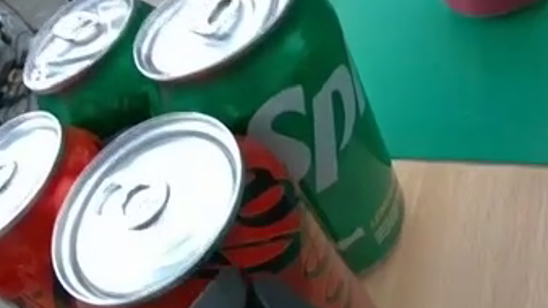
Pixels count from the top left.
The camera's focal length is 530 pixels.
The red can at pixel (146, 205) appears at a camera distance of 120mm.
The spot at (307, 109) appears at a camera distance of 157mm.
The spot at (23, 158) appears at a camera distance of 160mm.
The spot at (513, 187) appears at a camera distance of 224mm.
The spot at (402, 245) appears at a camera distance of 225mm.
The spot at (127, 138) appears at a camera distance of 140mm.
